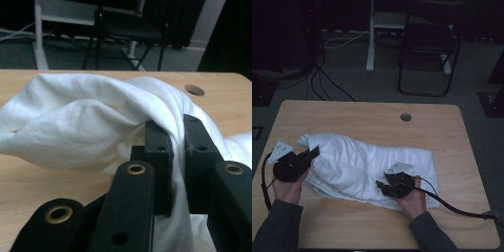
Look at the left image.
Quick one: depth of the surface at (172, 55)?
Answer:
It's about 94.6 in away.
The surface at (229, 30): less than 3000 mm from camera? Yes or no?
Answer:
Yes
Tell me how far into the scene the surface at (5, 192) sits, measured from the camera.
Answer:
Depth: 9.7 in.
